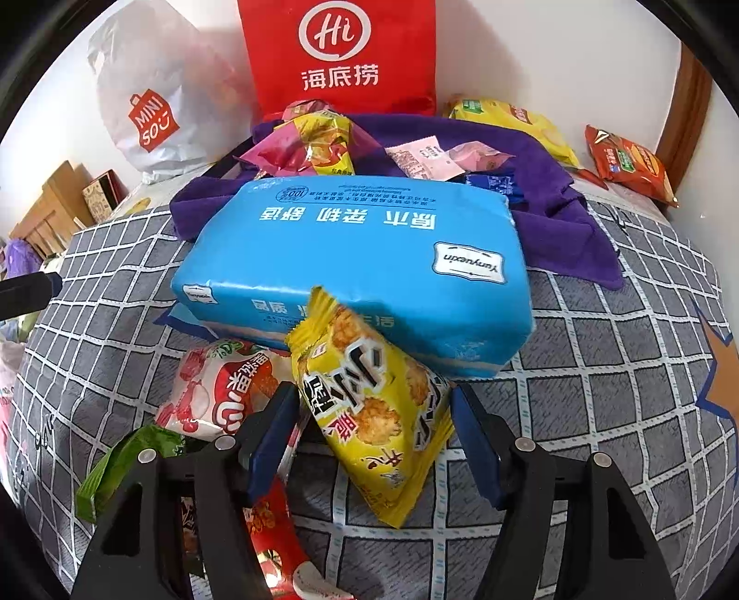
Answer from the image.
### depth of the strawberry-printed packet at (212, 392)
[1] 17.6 cm [2] 6.3 cm [3] 29.5 cm [4] 10.6 cm
4

### Range to the yellow rice-cracker packet at (374, 406)?
[1] 15.8 cm [2] 29.0 cm [3] 4.7 cm [4] 8.6 cm
4

### how far away is the spot at pixel (416, 496) from the camera in this shot
[1] 24.2 cm [2] 15.1 cm [3] 9.4 cm
3

### Is the spot at pixel (350, 549) at less than 20 cm from the camera?
[1] No [2] Yes
2

### What's the 3D distance the strawberry-printed packet at (212, 392) to the spot at pixel (194, 321)?
[1] 15.8 cm [2] 7.7 cm
2

### How far into the scene is the spot at pixel (360, 101), counting from the camera?
[1] 56.1 cm [2] 241.1 cm [3] 27.0 cm [4] 116.3 cm
3

